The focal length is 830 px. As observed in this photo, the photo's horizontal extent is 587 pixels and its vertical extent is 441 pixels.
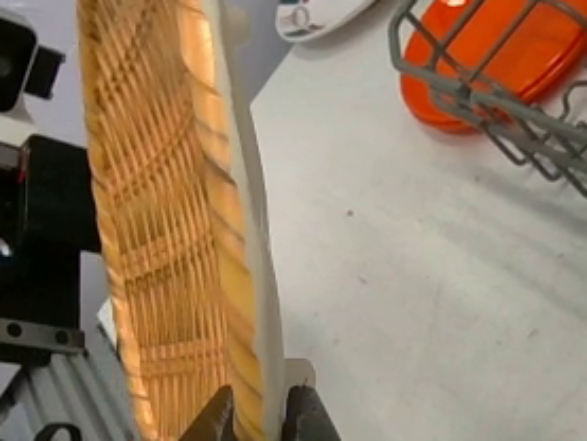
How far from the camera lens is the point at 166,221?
22.2 cm

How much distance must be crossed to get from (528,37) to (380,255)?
15.9 centimetres

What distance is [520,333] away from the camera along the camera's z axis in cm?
41.6

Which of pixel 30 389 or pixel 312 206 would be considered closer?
pixel 312 206

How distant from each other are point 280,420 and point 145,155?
0.121m

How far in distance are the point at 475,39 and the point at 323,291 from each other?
0.193 m

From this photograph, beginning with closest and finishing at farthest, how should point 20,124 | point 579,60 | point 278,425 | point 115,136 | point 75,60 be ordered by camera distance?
point 278,425, point 115,136, point 20,124, point 579,60, point 75,60

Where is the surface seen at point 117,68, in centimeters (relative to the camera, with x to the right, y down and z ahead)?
(-4.7, -4.0, 22.7)

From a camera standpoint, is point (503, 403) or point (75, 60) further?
point (75, 60)

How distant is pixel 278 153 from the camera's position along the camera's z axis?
70.9 cm

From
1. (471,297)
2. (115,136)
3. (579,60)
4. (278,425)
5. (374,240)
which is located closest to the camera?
(278,425)

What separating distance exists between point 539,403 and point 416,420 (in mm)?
74

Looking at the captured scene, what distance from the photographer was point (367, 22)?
71.8 centimetres

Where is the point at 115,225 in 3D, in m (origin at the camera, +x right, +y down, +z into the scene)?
(-0.055, 0.002, 0.258)

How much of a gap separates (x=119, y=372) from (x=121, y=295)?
0.474 metres

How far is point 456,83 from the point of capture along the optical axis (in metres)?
0.403

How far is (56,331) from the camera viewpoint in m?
0.340

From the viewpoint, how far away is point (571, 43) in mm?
481

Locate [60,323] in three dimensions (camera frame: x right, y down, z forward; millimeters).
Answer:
(-97, 43, 345)

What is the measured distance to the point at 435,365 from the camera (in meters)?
0.446

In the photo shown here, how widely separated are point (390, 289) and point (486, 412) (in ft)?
0.402

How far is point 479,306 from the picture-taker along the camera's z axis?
44.7cm

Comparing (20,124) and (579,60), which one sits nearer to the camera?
(20,124)
